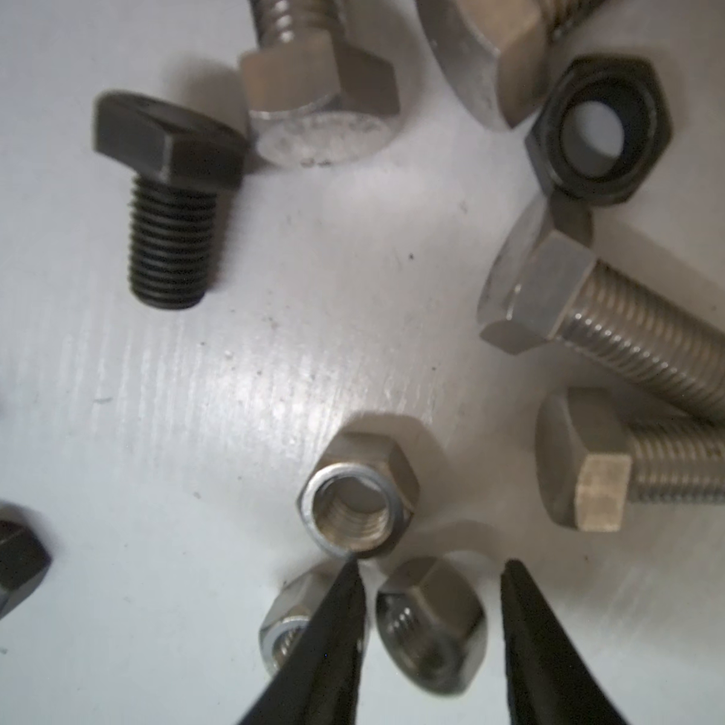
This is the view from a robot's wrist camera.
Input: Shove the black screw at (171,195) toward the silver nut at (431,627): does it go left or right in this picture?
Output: Right.
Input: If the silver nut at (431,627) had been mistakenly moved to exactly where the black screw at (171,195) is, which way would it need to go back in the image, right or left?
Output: Right.
